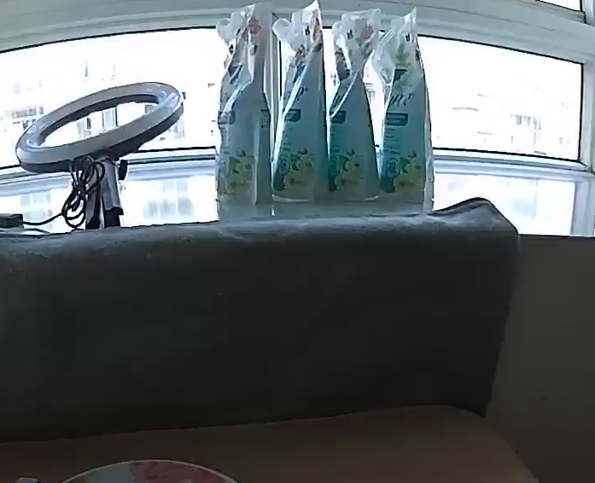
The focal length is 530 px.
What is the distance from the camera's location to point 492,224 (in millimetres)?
445

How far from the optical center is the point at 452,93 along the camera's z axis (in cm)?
121.1

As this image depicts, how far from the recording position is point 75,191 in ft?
1.563

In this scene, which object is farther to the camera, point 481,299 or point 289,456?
point 481,299

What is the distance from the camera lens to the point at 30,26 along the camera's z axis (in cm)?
97.6

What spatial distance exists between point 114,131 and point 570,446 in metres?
0.675

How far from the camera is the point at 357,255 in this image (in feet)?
1.379

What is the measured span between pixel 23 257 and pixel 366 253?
0.273 m

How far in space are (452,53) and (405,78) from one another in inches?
28.11

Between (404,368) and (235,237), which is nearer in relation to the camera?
(235,237)

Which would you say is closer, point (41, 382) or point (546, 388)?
point (41, 382)

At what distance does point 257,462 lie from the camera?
15.65 inches

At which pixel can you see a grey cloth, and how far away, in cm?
(183, 320), 40.2 cm

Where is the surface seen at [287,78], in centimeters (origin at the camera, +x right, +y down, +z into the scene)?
(-1.0, -18.0, 56.3)

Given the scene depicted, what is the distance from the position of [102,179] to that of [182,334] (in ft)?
0.611

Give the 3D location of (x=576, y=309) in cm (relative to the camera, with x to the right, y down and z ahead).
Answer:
(28.3, 5.8, 47.7)

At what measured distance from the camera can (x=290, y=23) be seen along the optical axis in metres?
0.569

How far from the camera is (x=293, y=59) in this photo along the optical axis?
1.831 ft

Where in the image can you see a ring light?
(98, 128)
